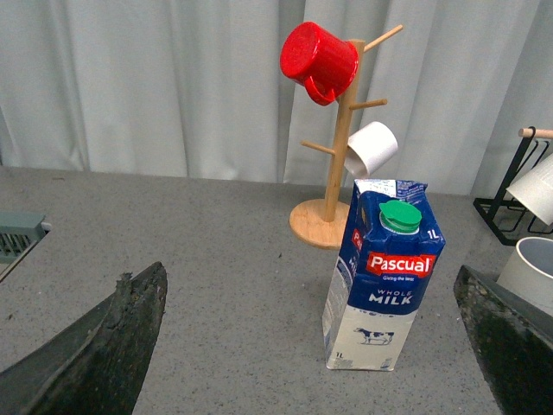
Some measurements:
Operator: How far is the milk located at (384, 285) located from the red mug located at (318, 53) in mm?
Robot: 261
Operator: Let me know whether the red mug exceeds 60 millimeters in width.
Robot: yes
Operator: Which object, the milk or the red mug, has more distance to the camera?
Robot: red mug
